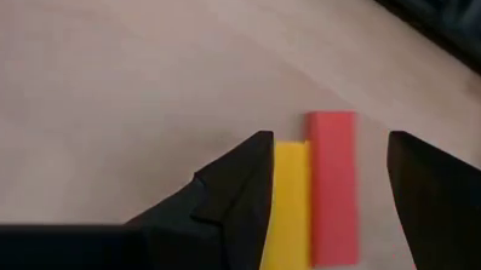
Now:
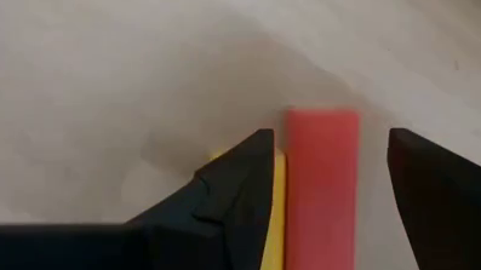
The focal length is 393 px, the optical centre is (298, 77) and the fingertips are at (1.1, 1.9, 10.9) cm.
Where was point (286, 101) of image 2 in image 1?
[302, 106]
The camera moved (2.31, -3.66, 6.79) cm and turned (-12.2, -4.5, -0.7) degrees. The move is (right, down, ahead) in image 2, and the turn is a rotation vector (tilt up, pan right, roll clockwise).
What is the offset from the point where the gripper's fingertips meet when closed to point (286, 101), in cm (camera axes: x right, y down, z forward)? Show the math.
Same point in image 1: (302, 106)
Lens distortion: small
Corrected for the turn = (302, 106) rotated by (12.2, 4.5, 0.7) degrees = (333, 22)
Parallax in y = 22 − 101 = -79 px
Pixels from centre = 22 − 77 = -55 px
Depth = (focal length × move down − pixels from centre × move ahead) / parallax = (393 × (-3.66) − (-55) × 6.79) / (-79) = (-1438.38 − (-373.45)) / (-79) = -1064.93 / (-79) = 13.5 cm
Right of the camera = (x − centre x) × depth / focal length = (286 − 298) × 13.5 / 393 = -0.4 cm
Down from the camera = (y − centre y) × depth / focal length = (101 − 77) × 13.5 / 393 = 0.8 cm
Offset = (right, down, depth) − fingertips = (-0.4, 0.8, 13.5) − (1.1, 1.9, 10.9) = (-1.5, -1.1, 2.6) cm
Between the fingers? no
